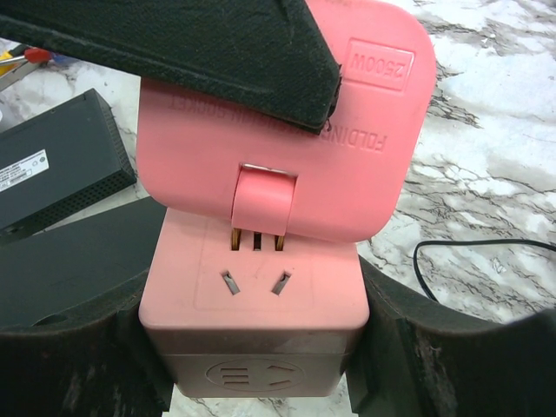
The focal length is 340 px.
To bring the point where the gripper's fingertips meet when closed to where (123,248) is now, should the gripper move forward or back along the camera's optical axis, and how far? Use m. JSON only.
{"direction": "forward", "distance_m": 0.103}

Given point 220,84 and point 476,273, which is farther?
point 476,273

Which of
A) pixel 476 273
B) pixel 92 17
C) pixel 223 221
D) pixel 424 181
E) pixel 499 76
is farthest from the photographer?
pixel 499 76

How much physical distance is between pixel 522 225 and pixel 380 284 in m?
0.21

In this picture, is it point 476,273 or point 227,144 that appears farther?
point 476,273

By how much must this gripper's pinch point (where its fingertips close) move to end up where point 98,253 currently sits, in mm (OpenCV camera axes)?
(-130, 12, 104)

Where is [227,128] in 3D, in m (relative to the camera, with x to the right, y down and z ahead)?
(-0.012, -0.019, 0.077)

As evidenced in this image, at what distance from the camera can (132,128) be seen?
323mm

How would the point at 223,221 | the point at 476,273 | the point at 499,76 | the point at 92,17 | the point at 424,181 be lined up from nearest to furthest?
the point at 92,17 < the point at 223,221 < the point at 476,273 < the point at 424,181 < the point at 499,76

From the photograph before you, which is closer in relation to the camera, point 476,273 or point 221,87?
point 221,87

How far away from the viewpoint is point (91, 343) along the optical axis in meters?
0.07

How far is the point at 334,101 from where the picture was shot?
7.0cm

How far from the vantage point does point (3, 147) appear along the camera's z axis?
0.30 meters

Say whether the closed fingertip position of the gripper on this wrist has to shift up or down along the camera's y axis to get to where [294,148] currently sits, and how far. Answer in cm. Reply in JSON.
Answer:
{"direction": "up", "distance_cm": 3.4}

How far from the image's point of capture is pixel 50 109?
0.31 m

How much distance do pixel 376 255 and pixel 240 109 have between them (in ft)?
0.67

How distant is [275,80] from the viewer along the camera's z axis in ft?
0.21

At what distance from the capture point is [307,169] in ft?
0.26

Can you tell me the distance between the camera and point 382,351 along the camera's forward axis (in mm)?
83

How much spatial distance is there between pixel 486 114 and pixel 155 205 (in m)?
0.28

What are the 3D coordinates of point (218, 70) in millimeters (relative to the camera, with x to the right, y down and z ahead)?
(-12, -27, 64)

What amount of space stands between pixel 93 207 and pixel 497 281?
0.33 metres

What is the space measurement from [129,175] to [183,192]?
0.23 meters

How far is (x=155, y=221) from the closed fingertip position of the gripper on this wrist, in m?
0.14

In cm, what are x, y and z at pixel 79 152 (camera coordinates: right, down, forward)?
(-17.2, -5.0, 28.9)

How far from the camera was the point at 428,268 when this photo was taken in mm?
246

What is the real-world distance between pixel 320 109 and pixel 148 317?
64 mm
